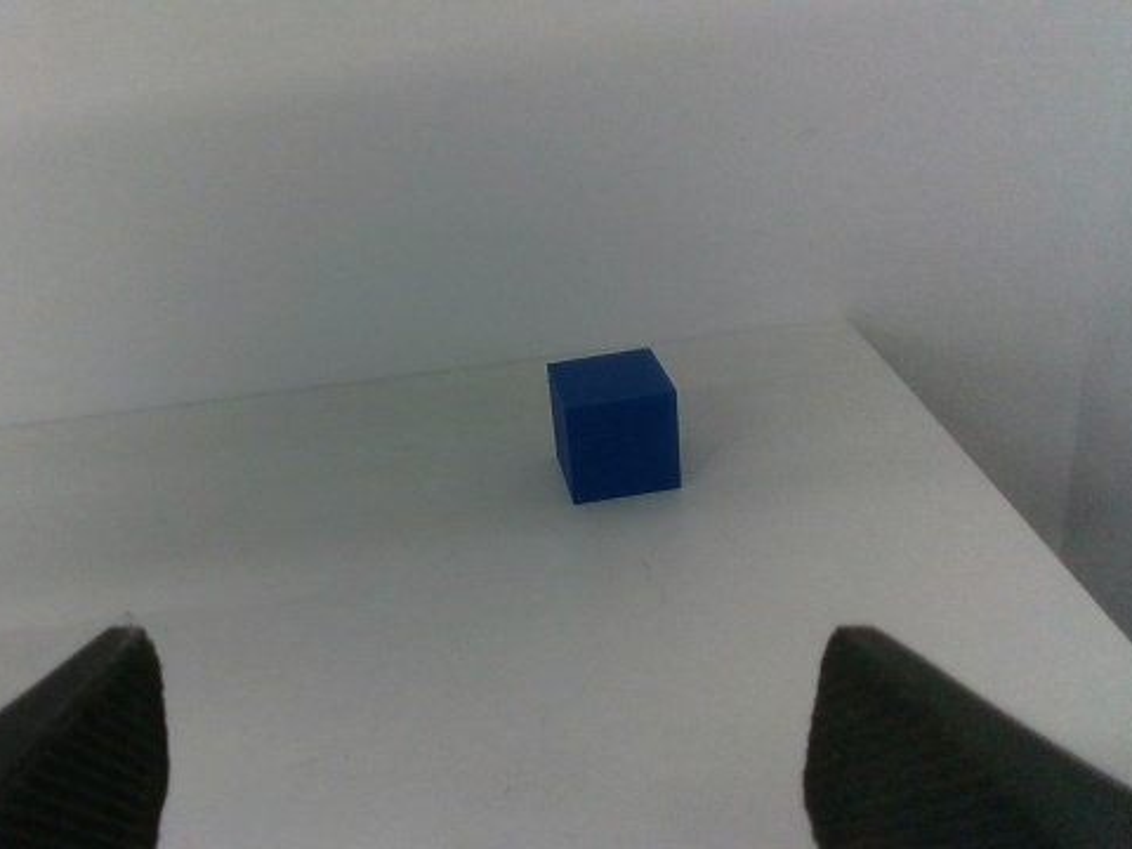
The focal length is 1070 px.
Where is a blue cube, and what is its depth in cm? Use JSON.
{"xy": [611, 390], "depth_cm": 47.2}
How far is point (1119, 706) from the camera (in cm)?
35.1
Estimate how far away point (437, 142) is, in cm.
59.7
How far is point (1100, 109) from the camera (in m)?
0.581
